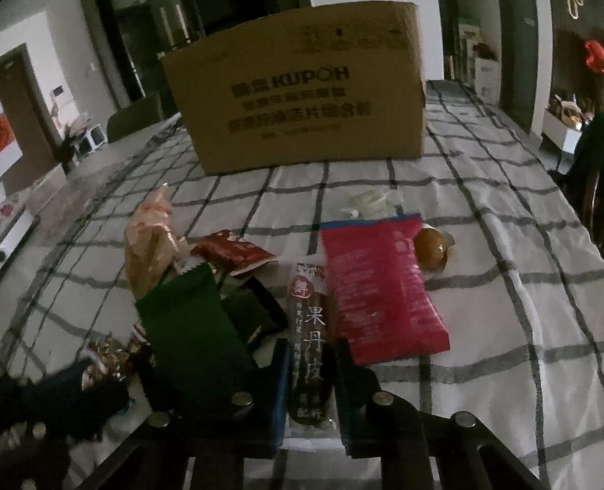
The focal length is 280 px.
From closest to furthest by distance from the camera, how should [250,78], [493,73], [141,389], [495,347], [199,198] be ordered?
[495,347], [141,389], [250,78], [199,198], [493,73]

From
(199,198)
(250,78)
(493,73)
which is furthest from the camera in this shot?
(493,73)

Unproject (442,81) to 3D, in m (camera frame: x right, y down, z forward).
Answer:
(0.288, -0.354, 0.451)

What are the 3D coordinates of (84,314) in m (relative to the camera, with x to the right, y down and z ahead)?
(-0.196, 0.055, 0.183)

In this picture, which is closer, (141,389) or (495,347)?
(495,347)

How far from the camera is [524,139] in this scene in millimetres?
1728

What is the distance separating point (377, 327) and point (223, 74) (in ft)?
0.763

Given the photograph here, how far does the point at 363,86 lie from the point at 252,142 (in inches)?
4.66

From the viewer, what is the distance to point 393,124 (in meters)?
0.213

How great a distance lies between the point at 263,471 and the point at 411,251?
123 millimetres

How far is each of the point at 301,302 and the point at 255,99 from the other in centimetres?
18.7

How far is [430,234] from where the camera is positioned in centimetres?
14.8

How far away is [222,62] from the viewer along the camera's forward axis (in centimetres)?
19.5

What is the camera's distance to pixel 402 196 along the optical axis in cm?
19.9

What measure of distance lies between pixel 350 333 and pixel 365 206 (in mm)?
101

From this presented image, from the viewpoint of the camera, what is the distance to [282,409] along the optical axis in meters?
0.073

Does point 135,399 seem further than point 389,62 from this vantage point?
No

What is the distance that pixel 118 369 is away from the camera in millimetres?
126

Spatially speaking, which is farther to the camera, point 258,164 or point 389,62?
point 258,164

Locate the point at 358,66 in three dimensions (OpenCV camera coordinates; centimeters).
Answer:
(4.3, -14.4, 18.2)

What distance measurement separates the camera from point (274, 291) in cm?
15.9

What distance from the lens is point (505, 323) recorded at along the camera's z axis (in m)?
0.108

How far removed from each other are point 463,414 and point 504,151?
11.29 inches
